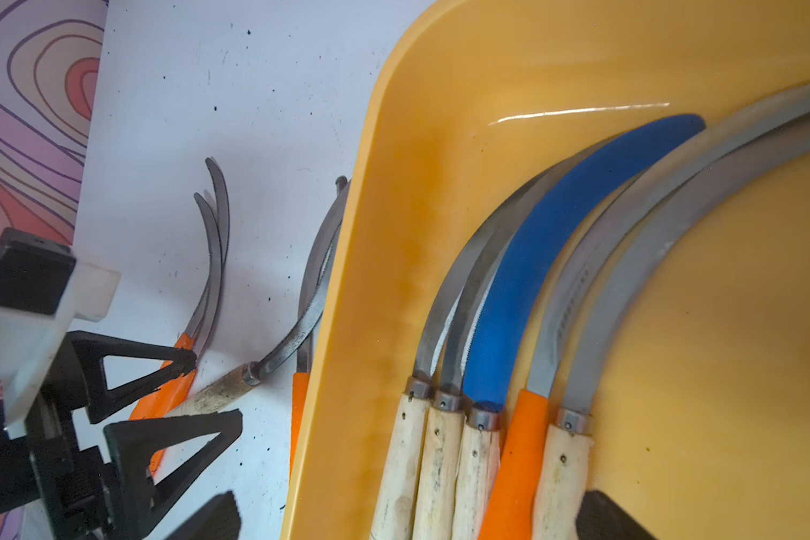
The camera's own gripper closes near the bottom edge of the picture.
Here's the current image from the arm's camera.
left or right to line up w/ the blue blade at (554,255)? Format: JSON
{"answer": "right"}
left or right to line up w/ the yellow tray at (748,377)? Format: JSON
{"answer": "right"}
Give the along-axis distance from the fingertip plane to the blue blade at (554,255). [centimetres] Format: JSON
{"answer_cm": 11.6}
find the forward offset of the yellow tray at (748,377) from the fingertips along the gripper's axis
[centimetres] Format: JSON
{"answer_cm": 6.1}
